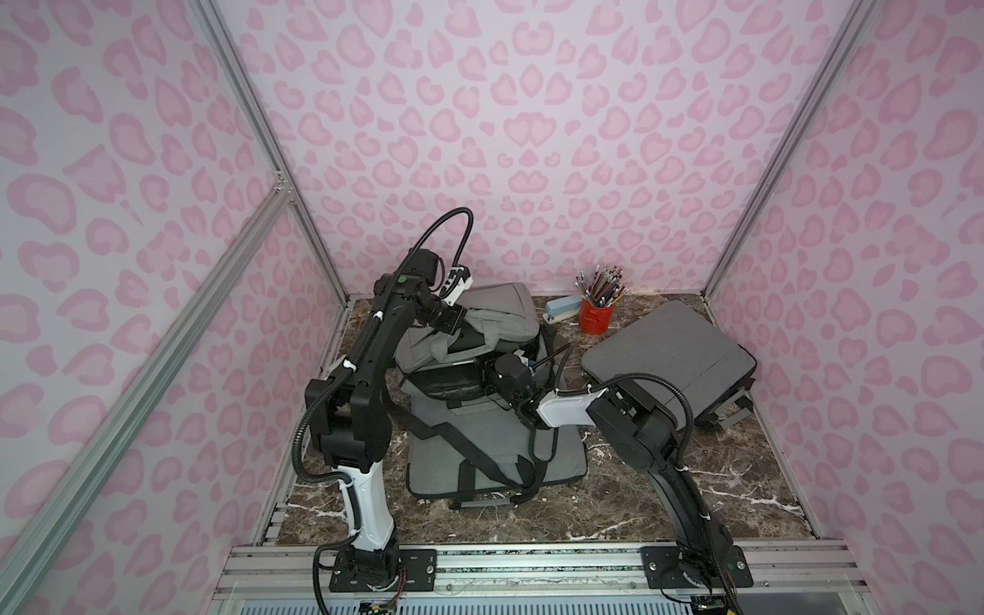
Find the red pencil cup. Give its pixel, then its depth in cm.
(593, 319), 107.4 cm
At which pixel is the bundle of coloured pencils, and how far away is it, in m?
(607, 287), 1.045 m
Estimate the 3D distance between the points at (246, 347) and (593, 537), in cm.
84.6
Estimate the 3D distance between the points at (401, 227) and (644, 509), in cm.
93.5
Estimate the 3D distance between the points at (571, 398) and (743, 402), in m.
0.57
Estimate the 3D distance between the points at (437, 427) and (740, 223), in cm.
97.2
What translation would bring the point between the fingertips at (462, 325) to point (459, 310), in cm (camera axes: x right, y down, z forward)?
0.6, -3.0, -10.6
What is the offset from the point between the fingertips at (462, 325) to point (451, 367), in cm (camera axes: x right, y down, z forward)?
-3.6, 10.7, 7.3
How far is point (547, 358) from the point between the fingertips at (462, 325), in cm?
22.3
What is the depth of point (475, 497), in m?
0.84
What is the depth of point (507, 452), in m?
0.87
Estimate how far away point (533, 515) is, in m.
0.81
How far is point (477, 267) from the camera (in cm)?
118.8
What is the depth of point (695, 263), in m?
1.19
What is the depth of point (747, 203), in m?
1.02
